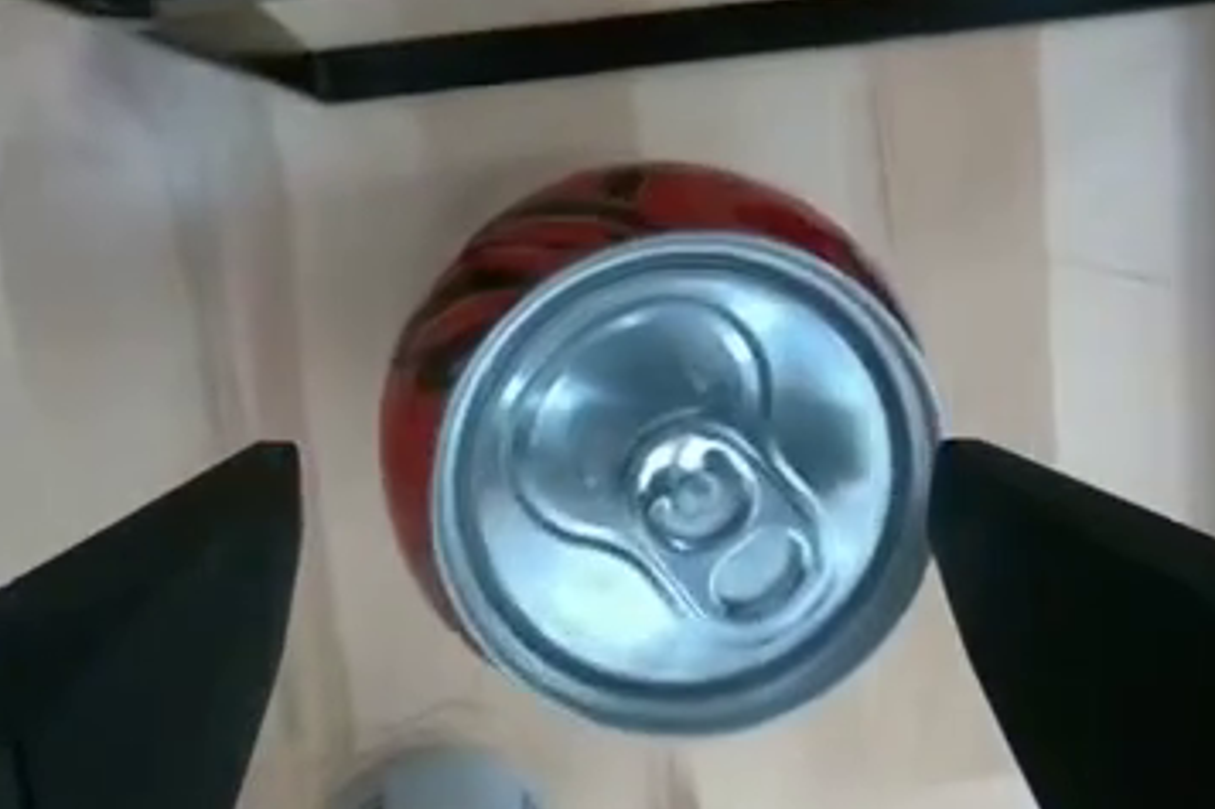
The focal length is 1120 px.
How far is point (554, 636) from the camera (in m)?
0.117
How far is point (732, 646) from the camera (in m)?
0.119
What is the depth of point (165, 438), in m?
0.232
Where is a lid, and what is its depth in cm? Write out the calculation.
Location: (691, 421)
Opposite edges: (662, 727), (703, 234)
Span in pixels = sqrt((703 - 662)^2 + (727 - 234)^2) = 495 px
Physical span ≈ 5.3 cm
Depth = focal length * physical span / span in pixels = 1120 * 5.3 / 495 = 12.0 cm
